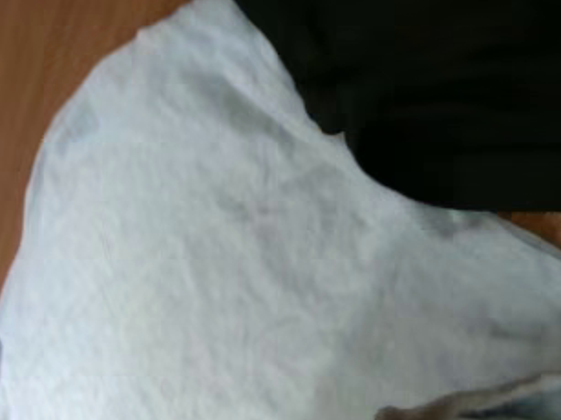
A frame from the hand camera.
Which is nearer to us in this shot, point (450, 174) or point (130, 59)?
point (450, 174)
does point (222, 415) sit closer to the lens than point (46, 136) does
yes
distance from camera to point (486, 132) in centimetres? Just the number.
20.4
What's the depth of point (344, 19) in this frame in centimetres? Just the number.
24.2
